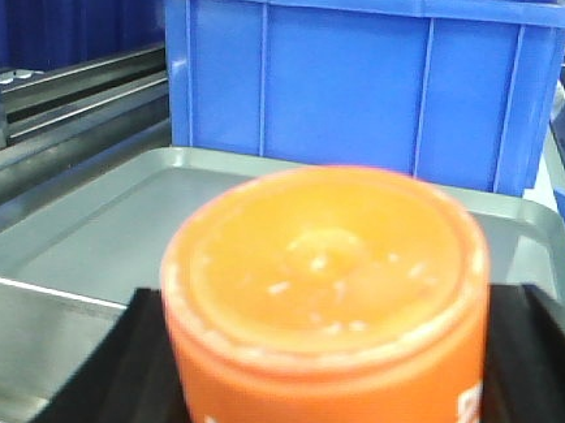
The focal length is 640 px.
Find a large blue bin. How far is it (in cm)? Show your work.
Position in the image: (354, 69)
Opposite edges: (165, 34), (552, 92)
Apparent size = √((552 - 165)² + (92 - 34)²) = 391 px
Real size ≈ 32.3 cm
Depth = focal length · real size / apparent size = 640 · 32.3 / 391 = 52.9 cm
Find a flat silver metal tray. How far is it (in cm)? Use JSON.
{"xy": [69, 227], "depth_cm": 44.7}
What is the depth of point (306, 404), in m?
0.08
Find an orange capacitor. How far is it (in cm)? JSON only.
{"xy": [324, 279], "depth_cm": 8.5}
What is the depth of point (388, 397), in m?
0.08
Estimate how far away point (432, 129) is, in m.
0.54
